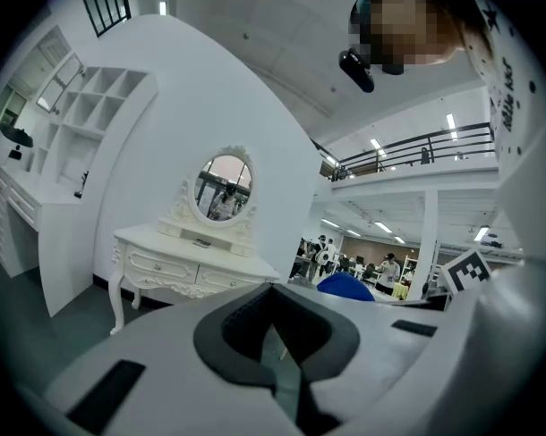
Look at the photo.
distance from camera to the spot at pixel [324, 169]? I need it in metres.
It's about 4.106 m away.
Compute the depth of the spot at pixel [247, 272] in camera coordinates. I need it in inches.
28.4 in or so.
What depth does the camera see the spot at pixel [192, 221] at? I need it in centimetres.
It's 95.5 cm away.
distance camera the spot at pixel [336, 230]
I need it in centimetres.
560.8 cm.
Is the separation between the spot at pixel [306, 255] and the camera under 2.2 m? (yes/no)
No.
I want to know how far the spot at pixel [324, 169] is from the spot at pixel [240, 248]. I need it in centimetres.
My estimate is 408.0 cm.
